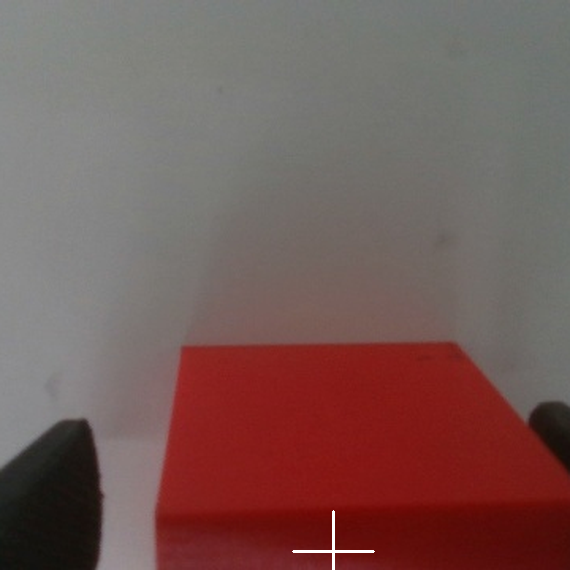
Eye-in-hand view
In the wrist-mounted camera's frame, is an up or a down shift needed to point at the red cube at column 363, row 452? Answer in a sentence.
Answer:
Move up in the image.
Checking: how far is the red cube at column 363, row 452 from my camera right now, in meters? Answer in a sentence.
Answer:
It's roughly 0.097 m from the lens.
